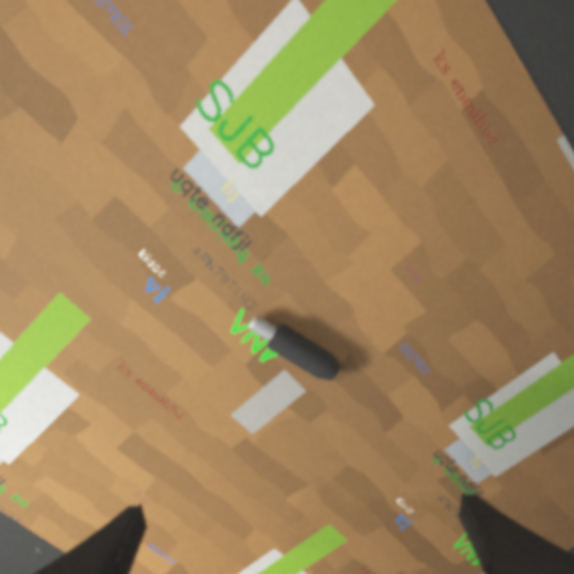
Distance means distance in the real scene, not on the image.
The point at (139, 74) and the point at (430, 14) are 0.123 meters apart.
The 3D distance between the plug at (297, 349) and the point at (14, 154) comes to 0.156 meters.
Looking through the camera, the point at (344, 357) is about 0.239 meters away.
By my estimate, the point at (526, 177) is 0.218 meters from the camera.
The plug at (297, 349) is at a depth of 0.222 meters.
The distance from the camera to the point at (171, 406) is 0.246 meters.
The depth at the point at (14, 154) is 0.216 meters.
